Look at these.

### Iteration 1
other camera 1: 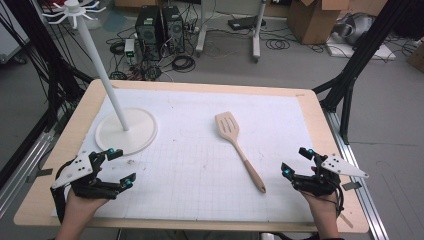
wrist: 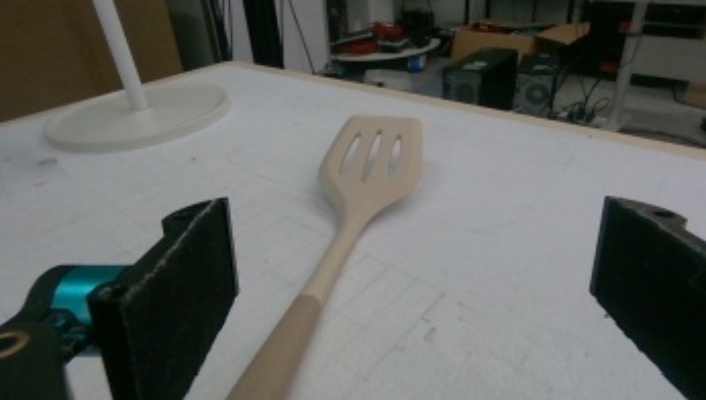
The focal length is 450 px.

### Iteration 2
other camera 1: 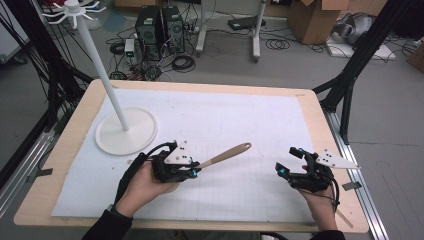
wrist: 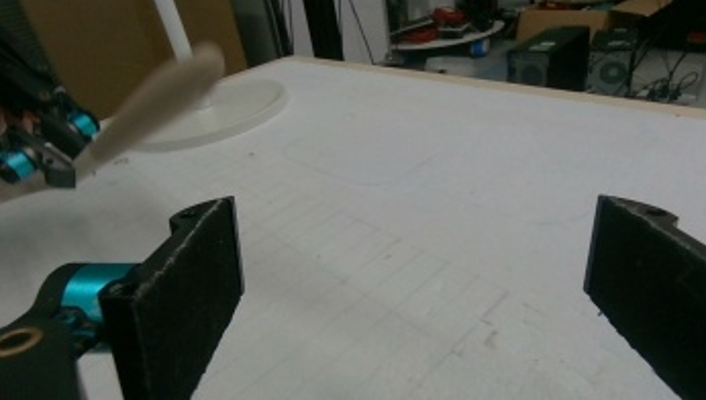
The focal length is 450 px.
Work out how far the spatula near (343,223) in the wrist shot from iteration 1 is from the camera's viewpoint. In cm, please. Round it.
30
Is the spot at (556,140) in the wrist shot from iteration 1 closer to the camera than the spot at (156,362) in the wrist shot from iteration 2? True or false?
False
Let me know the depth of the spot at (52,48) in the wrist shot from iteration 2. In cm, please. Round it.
154
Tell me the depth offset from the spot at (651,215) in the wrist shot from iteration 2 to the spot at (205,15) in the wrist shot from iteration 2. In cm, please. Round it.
173
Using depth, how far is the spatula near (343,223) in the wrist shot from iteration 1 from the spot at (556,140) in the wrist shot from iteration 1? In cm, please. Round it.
24
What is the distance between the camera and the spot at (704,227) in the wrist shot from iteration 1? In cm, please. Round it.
28
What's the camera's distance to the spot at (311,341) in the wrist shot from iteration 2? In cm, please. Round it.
22
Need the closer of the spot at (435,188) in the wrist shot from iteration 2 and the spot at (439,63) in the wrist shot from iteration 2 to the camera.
spot at (435,188) in the wrist shot from iteration 2
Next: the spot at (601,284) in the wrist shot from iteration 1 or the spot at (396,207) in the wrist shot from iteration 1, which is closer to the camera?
spot at (601,284) in the wrist shot from iteration 1
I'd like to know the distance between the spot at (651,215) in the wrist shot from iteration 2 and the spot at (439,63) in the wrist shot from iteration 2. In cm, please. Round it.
286
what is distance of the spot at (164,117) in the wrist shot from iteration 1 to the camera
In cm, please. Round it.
52
